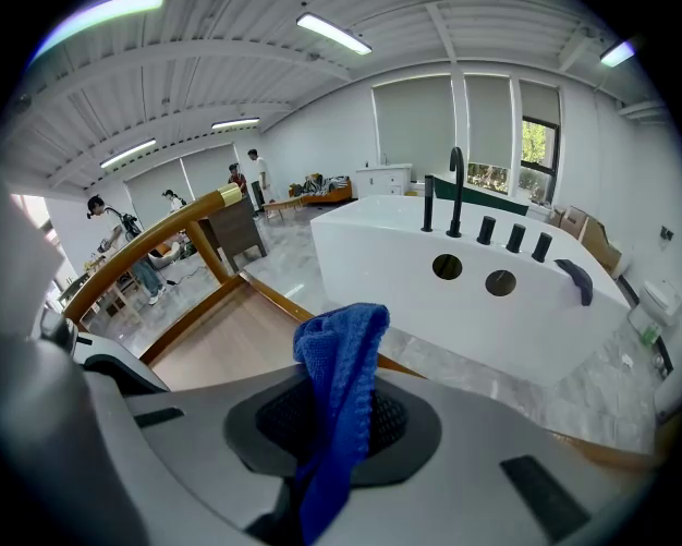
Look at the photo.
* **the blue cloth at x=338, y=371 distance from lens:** 0.07 metres
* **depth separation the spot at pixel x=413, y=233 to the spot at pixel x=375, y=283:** 0.24 metres
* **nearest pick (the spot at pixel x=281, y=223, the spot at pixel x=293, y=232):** the spot at pixel x=293, y=232
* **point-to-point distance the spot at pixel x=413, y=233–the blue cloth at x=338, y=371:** 0.60 metres
